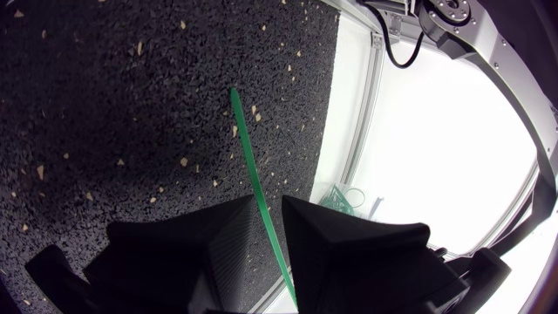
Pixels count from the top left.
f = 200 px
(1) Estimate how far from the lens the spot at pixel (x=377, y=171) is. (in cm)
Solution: 64.5 centimetres
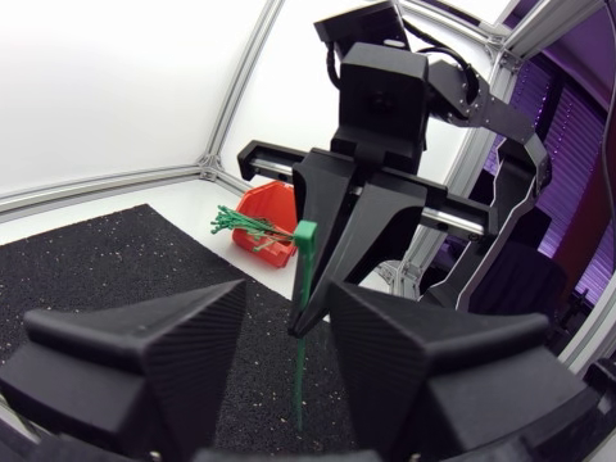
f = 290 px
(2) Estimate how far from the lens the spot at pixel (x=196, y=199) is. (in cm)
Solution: 75.2 centimetres
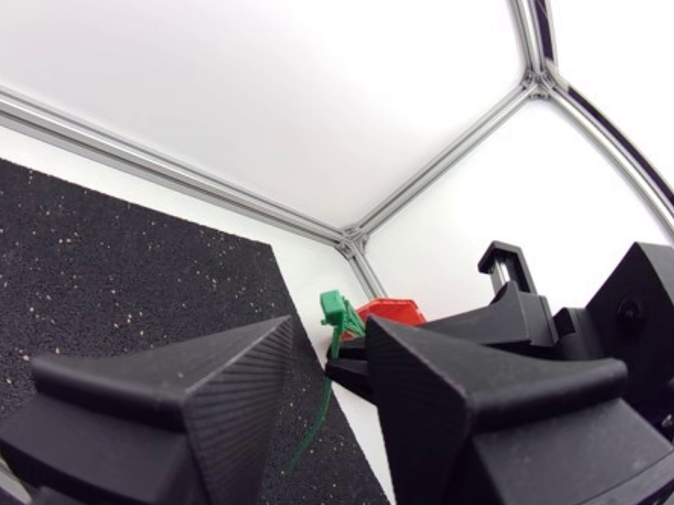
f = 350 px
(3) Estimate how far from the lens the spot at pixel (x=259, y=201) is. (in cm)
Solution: 70.7 centimetres
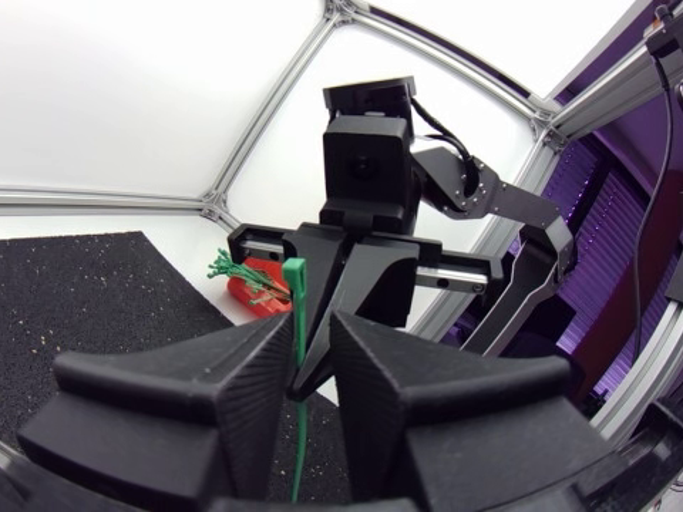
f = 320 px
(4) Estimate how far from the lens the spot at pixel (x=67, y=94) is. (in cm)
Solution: 33.5 centimetres
